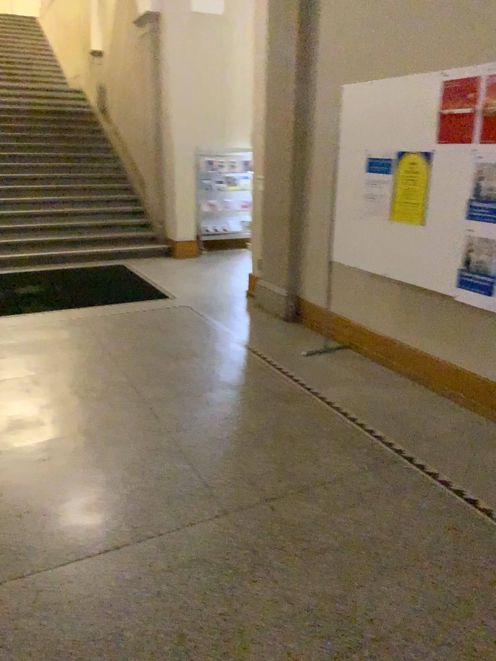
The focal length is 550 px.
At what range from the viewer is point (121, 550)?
7.08ft

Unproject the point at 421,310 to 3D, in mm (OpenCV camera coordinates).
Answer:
(1177, -91, 3699)

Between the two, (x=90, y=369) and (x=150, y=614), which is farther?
(x=90, y=369)

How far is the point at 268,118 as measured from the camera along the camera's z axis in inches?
193

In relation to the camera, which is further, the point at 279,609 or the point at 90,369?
the point at 90,369

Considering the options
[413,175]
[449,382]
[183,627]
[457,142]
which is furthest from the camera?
[449,382]

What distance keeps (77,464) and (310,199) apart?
2991mm

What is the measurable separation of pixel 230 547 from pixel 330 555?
1.31 feet

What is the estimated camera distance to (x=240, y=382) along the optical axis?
374 cm

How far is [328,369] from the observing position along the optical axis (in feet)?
13.1

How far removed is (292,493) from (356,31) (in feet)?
10.5

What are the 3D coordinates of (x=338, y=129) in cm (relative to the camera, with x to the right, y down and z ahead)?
(64, -135, 381)

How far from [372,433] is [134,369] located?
175 centimetres

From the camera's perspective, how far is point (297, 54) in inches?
180

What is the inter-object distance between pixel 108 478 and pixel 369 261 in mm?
2133

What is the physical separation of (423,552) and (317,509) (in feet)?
1.56

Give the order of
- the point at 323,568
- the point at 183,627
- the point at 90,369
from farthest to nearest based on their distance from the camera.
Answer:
1. the point at 90,369
2. the point at 323,568
3. the point at 183,627

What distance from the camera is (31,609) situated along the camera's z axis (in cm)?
188

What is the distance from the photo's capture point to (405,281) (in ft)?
11.0

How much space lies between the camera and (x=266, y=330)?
4.78 metres

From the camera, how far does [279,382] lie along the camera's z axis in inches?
148

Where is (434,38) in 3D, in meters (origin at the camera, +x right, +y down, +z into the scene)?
(1.13, -1.72, 3.31)

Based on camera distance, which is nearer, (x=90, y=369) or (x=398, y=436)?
(x=398, y=436)
